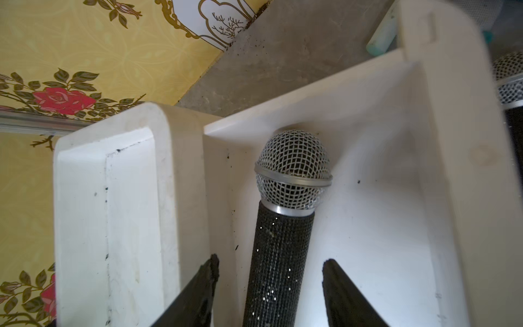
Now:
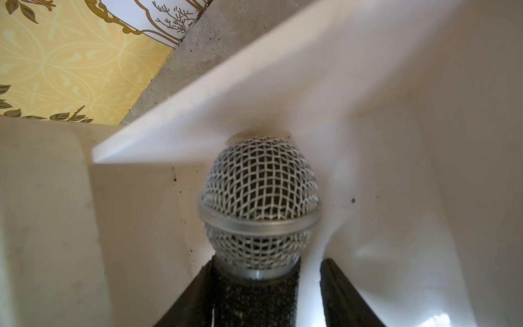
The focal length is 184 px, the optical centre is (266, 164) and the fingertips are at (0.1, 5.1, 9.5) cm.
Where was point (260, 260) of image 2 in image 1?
[288, 200]
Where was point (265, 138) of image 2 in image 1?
[300, 131]
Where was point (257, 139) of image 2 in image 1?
[295, 131]
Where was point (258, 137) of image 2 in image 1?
[296, 130]
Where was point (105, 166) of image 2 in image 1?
[208, 137]
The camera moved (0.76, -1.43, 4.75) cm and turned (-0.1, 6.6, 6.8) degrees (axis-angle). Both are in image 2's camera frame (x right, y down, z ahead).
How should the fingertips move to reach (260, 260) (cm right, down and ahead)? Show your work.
Match in image 1: (288, 200)
Lens distortion: small
Without the rotation = (288, 200) rotated by (0.1, -6.6, -6.8) degrees = (271, 198)
Disparity in y = 198 - 260 = -62 px
Pixels from centre = 198 - 164 = 34 px
Depth = (focal length · move down - pixels from centre · move ahead) / disparity = (184 · (-1.43) - 34 · 4.75) / (-62) = (-263.12 - 161.5) / (-62) = -424.62 / (-62) = 6.8 cm
Right of the camera ≈ -0.2 cm
Down from the camera ≈ 3.3 cm
From the fingertips = (right, down, depth) - fingertips = (-0.2, 3.3, 6.8) - (0.1, 5.1, 9.5) = (-0.3, -1.8, -2.7) cm
Is that point where the fingertips would close? no
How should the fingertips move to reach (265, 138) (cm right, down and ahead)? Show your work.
Match in image 1: (300, 131)
Lens distortion: small, but non-square pixels can throw off triangulation
Depth by eye ≈ 7.6 cm
Right of the camera = (x - centre x) · depth / focal length = (265 - 266) · 7.6 / 184 = 0.0 cm
Down from the camera = (y - centre y) · depth / focal length = (138 - 164) · 7.6 / 184 = -1.1 cm
From the fingertips = (right, down, depth) - fingertips = (0.0, -1.1, 7.6) - (0.1, 5.1, 9.5) = (-0.1, -6.2, -1.9) cm
Is that point where the fingertips would close? no
